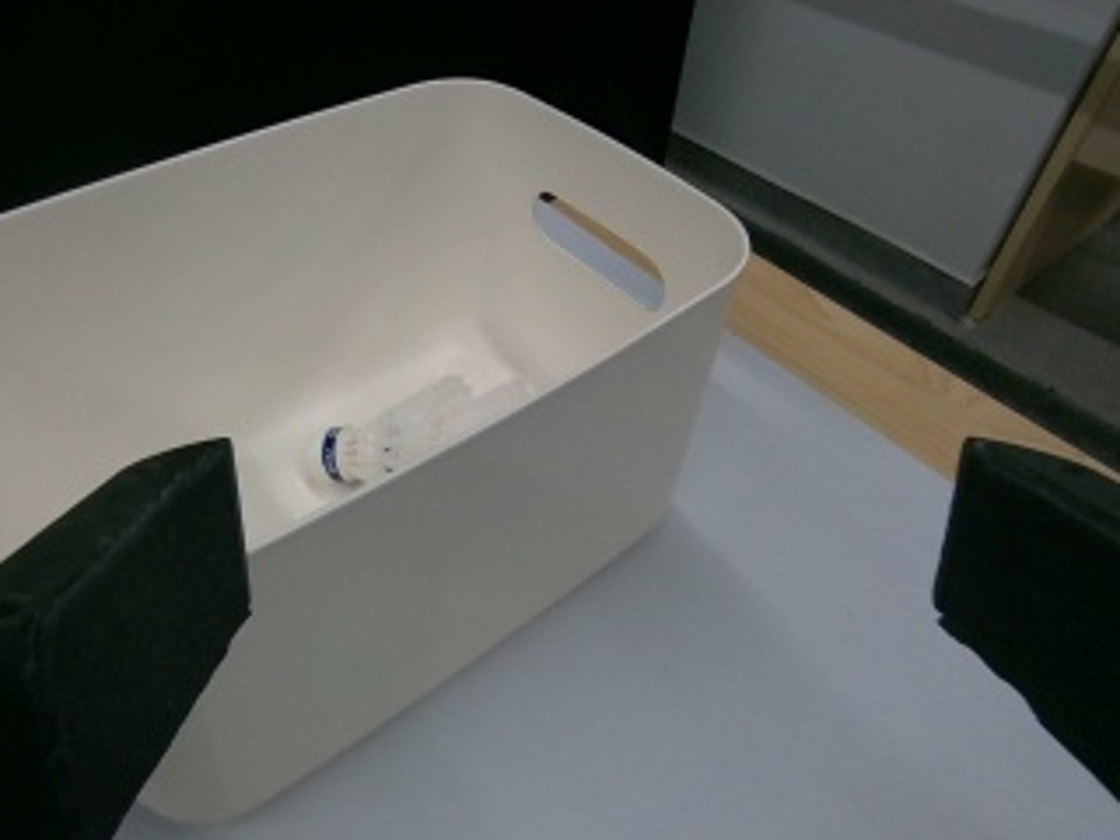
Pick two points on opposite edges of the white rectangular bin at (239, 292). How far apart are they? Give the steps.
Real size ≈ 22.1 cm
Edges: (218, 144), (405, 705)
Size in the image = sqrt((405 - 218)^2 + (705 - 144)^2) = 591 px
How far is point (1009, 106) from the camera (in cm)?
117.9
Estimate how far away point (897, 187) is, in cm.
137.2
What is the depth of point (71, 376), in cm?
30.1
